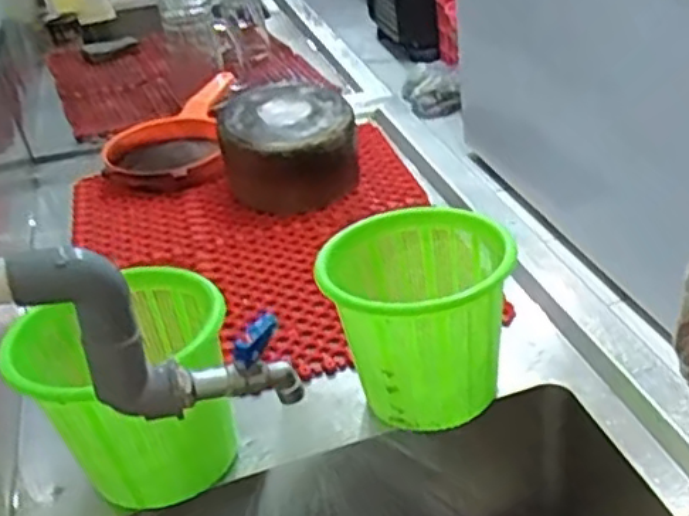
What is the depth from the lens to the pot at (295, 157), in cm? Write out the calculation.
Edge pixels: (220, 149), (358, 149)
True span across the view ≈ 18.6 cm
Span in the image = 358 − 220 = 138 px
Focal length ≈ 790 px
Depth = focal length × true span ÷ span in the image = 790 × 18.6 ÷ 138 = 106.5 cm
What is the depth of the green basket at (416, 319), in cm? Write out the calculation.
Edge pixels: (416, 207), (416, 432)
True span across the view ≈ 19.6 cm
Span in the image = 432 − 207 = 225 px
Depth = focal length × true span ÷ span in the image = 790 × 19.6 ÷ 225 = 68.8 cm
